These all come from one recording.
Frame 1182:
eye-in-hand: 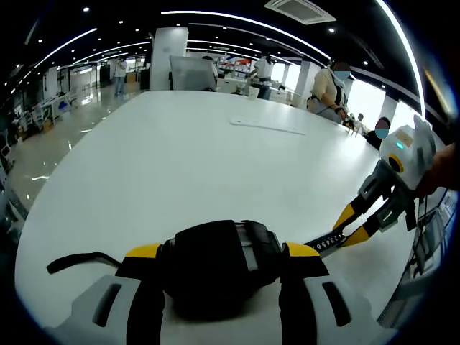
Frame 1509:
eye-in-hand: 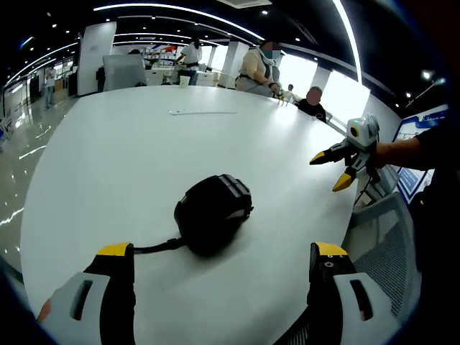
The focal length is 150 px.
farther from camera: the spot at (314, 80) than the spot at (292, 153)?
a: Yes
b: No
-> a
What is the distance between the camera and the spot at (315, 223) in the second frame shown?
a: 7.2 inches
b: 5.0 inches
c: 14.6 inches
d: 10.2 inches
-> d
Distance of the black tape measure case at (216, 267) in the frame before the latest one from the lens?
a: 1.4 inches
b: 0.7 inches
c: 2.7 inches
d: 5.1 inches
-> c
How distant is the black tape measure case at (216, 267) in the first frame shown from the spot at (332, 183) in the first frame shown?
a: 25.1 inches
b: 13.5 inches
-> b
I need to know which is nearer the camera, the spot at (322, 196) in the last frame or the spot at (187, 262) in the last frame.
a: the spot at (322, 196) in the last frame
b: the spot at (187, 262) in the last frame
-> b
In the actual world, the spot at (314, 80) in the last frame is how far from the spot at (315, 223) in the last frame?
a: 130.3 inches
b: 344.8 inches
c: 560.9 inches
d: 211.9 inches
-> d
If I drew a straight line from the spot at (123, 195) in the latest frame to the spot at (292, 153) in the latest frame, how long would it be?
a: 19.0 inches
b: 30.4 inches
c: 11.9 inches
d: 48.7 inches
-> a
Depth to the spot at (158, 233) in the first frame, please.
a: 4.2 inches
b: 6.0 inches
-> b
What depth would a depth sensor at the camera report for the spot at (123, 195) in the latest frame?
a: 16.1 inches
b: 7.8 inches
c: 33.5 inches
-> b
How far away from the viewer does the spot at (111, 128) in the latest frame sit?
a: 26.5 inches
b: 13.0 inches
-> b
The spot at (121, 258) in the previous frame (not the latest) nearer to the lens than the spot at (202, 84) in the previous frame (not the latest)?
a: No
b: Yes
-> b
